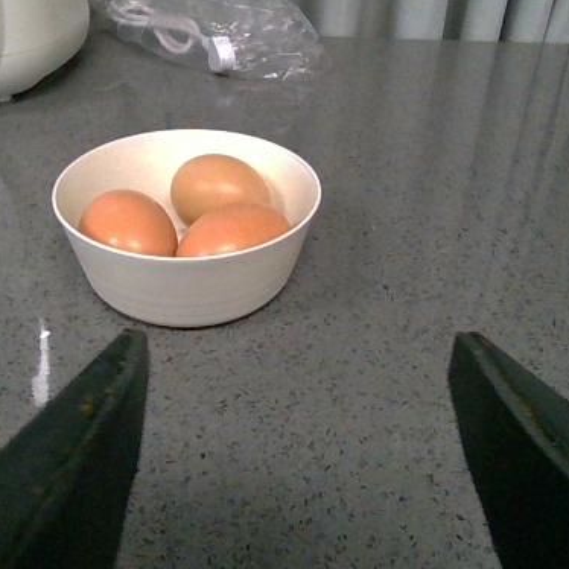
the white bowl at pixel 166,291 left/right of gripper: left
fingers to the top egg at pixel 210,181 forward along the gripper's axis: 179 millimetres
the top egg at pixel 210,181 sideways correction: left: 23 millimetres
the white bowl at pixel 166,291 distance to camera: 233 millimetres
